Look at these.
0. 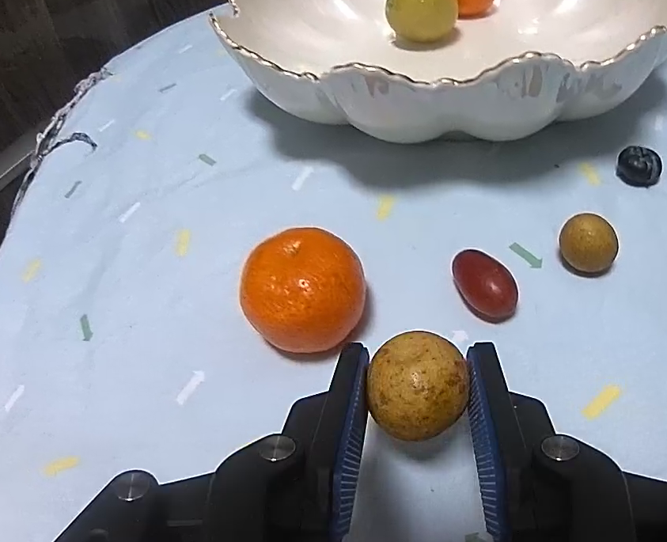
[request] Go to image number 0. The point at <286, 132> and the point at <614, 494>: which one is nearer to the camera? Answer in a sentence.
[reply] That would be the point at <614, 494>.
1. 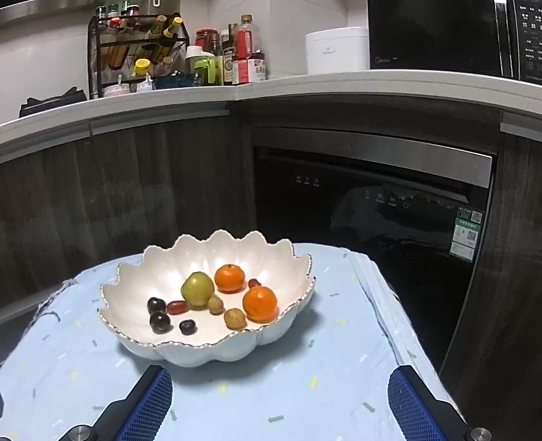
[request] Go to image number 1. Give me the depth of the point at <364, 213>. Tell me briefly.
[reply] About 23.7 inches.
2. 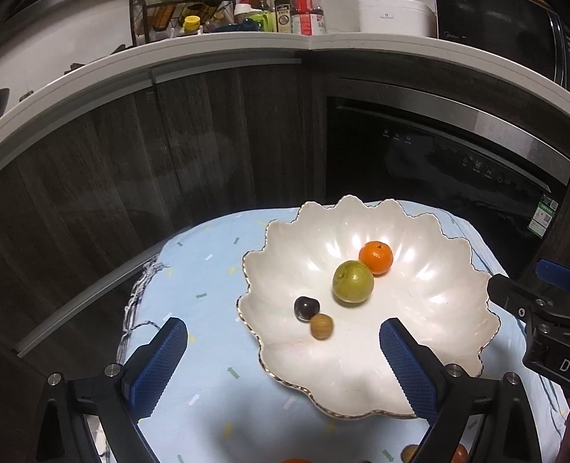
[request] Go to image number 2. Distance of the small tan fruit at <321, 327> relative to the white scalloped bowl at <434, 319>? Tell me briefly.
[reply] Around 5.7 inches.
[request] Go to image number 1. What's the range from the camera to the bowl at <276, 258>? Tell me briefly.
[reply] Estimated at 18.8 inches.
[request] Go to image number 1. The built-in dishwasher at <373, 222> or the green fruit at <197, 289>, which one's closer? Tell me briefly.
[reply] Looks like the green fruit.
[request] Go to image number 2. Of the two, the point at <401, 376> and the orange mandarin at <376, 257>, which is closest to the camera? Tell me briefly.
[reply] the point at <401, 376>
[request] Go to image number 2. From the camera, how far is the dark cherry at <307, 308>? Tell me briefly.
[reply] Roughly 9.7 inches.
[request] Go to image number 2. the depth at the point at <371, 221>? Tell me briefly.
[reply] Roughly 12.9 inches from the viewpoint.
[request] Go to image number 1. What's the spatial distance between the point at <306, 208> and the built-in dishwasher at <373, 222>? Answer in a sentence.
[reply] The distance is about 7.2 inches.
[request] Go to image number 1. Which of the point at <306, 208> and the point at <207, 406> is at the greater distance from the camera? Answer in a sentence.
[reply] I think the point at <306, 208>.
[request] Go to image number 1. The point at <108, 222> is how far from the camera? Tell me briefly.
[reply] Roughly 26.5 inches.
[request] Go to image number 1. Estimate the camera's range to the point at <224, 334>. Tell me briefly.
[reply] Close to 14.7 inches.
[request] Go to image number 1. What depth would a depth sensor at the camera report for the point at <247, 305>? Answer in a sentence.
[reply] It's roughly 15.3 inches from the lens.
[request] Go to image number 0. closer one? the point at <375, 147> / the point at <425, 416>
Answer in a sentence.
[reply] The point at <425, 416> is closest.
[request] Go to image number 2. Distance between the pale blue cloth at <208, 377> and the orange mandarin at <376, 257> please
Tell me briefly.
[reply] Close to 9.5 inches.
